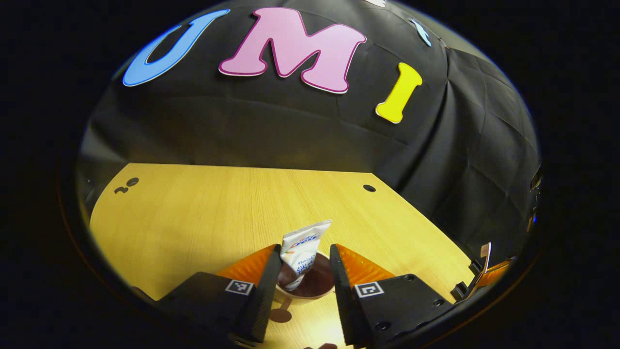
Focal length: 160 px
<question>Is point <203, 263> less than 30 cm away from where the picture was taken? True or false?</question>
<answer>True</answer>
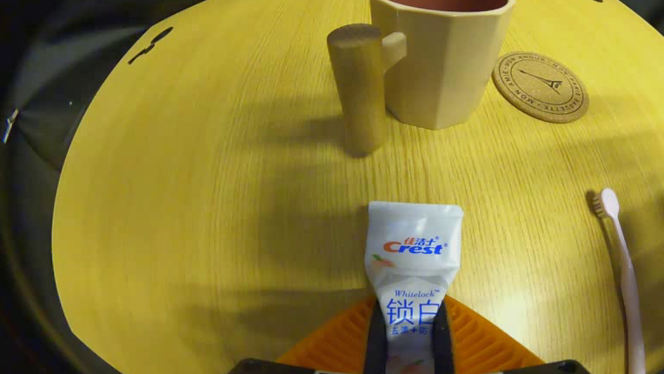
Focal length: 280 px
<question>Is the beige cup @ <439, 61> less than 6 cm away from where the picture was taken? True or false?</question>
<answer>False</answer>
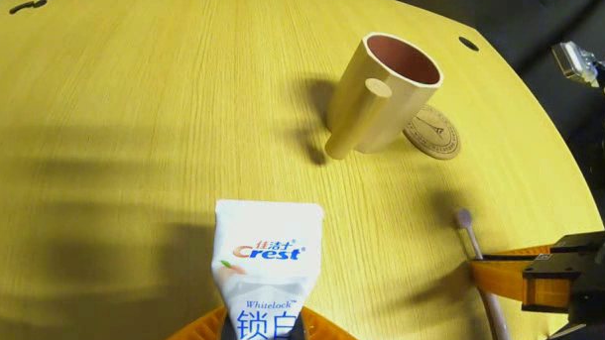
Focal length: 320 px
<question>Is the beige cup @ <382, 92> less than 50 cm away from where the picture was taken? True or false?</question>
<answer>True</answer>
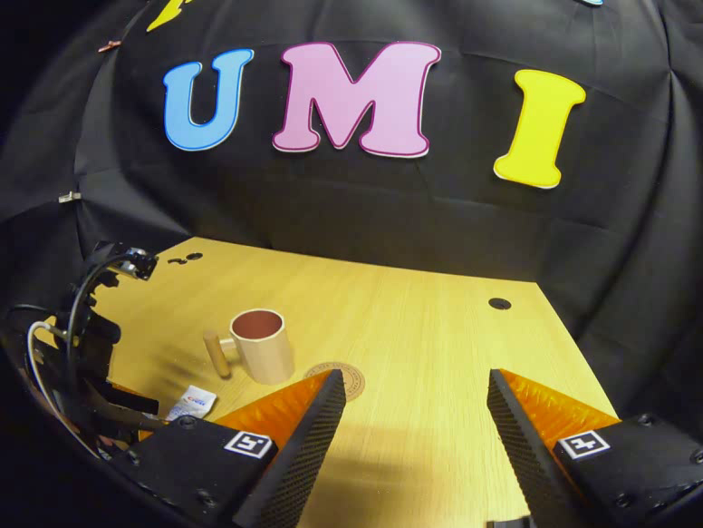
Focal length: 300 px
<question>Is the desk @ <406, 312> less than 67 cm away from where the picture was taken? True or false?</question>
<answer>True</answer>
